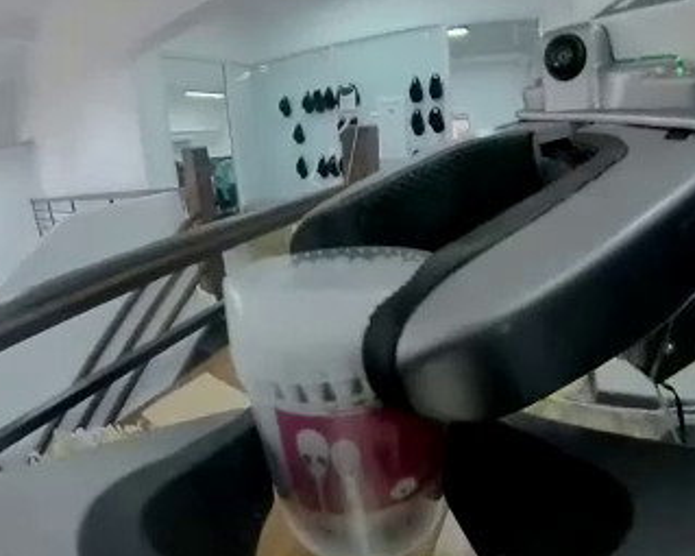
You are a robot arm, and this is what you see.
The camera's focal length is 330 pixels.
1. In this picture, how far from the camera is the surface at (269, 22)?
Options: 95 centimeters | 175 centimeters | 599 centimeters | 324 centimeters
324 centimeters
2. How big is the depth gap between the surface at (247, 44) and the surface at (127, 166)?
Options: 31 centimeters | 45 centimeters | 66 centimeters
66 centimeters
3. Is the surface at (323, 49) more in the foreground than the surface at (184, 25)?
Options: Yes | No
No
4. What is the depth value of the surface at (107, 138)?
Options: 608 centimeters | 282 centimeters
282 centimeters
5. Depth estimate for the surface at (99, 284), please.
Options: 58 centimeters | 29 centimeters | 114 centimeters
58 centimeters
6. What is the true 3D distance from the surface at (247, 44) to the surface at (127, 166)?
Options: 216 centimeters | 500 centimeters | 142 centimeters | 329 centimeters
216 centimeters
